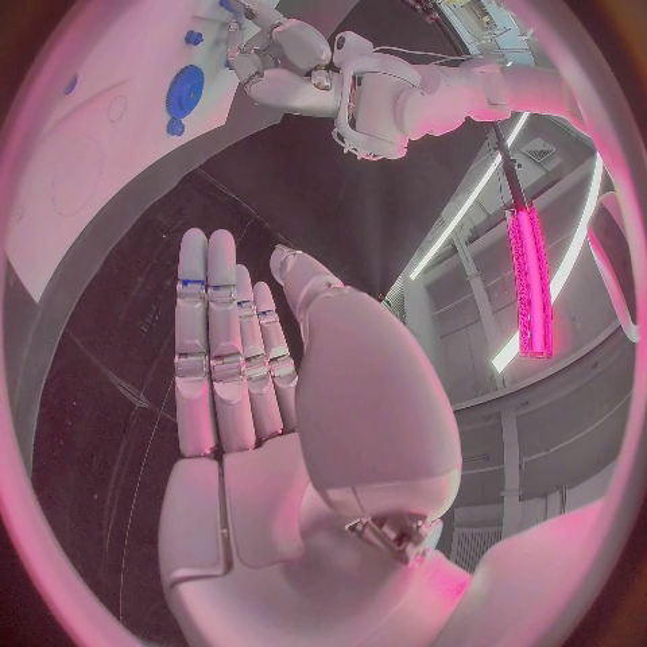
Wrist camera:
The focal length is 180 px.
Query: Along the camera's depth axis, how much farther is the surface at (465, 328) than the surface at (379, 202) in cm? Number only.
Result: 106.8
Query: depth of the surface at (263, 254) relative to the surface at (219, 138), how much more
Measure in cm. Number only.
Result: 64.9
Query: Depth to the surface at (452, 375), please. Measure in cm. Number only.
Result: 202.9
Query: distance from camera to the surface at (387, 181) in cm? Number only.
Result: 89.2
